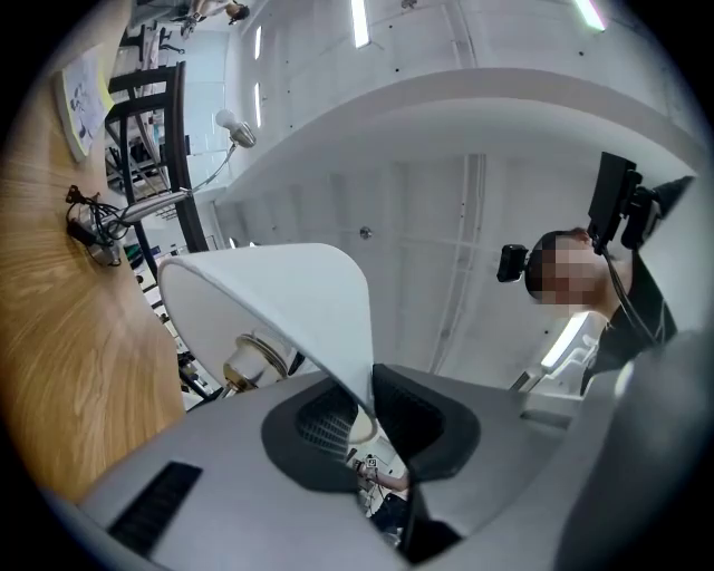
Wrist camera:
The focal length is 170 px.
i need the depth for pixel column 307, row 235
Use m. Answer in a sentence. The depth of pixel column 307, row 235 is 4.34 meters.
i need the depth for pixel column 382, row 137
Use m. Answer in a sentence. The depth of pixel column 382, row 137 is 1.36 meters.
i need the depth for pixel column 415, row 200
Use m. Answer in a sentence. The depth of pixel column 415, row 200 is 2.32 meters.
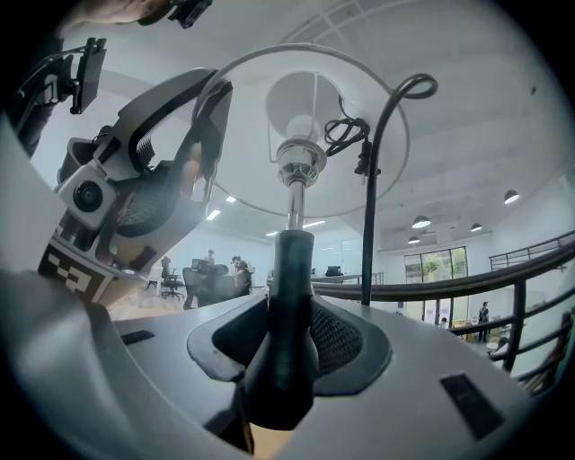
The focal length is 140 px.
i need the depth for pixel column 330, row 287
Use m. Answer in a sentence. The depth of pixel column 330, row 287 is 0.72 meters.
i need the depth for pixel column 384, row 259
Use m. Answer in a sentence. The depth of pixel column 384, row 259 is 6.40 meters.
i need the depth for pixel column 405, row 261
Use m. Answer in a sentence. The depth of pixel column 405, row 261 is 5.82 meters.
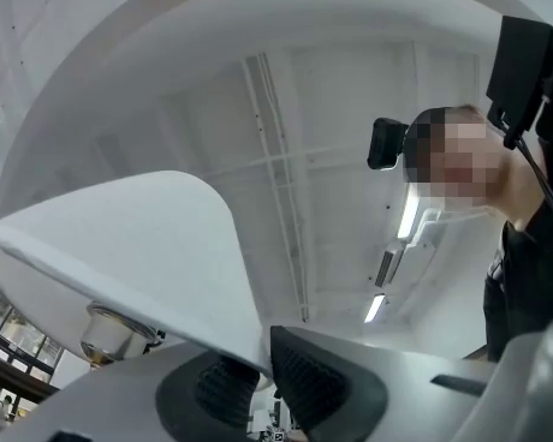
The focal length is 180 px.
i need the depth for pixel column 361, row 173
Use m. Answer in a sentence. The depth of pixel column 361, row 173 is 2.30 meters.
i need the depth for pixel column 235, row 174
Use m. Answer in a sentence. The depth of pixel column 235, row 174 is 2.46 meters.
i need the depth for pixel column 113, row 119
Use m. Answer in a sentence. The depth of pixel column 113, row 119 is 1.85 meters.
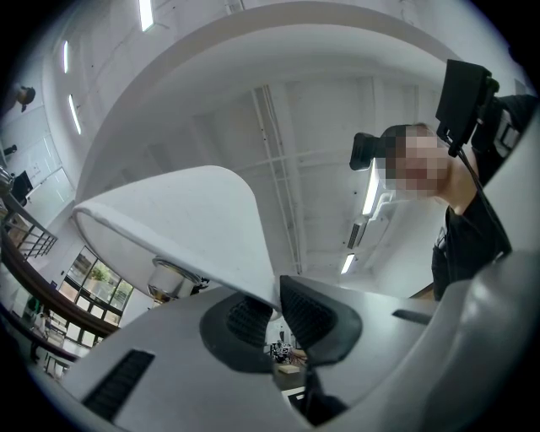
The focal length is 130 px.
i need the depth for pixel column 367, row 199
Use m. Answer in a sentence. The depth of pixel column 367, row 199 is 1.84 meters.
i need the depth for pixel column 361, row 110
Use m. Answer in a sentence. The depth of pixel column 361, row 110 is 1.42 meters.
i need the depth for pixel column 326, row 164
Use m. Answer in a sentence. The depth of pixel column 326, row 164 is 2.10 meters.
